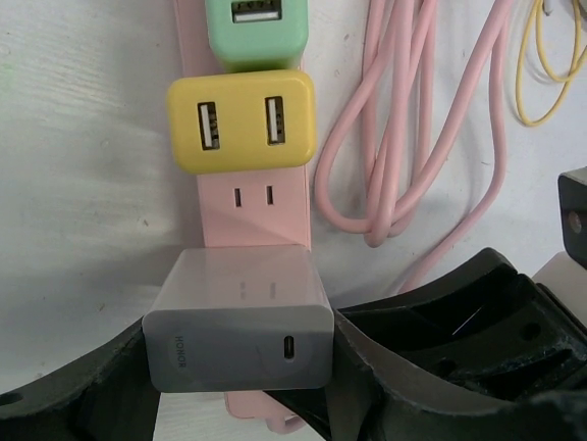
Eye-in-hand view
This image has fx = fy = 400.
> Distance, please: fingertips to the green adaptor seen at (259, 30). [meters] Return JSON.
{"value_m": 0.095}
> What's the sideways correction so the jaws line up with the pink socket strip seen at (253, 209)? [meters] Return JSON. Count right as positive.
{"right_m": 0.003}
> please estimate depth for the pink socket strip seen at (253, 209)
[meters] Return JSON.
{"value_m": 0.158}
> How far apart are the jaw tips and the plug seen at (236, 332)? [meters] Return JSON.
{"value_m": 0.036}
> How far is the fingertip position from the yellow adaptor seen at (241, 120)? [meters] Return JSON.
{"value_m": 0.069}
